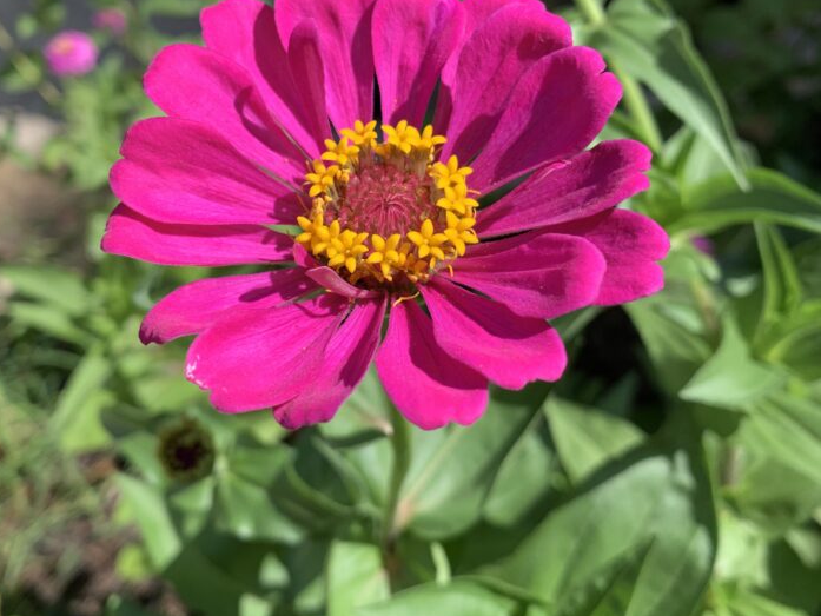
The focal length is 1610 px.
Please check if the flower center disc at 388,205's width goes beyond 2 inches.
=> no
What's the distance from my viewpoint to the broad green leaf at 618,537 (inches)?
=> approx. 12.5 inches
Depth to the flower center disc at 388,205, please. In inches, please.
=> approx. 11.0 inches
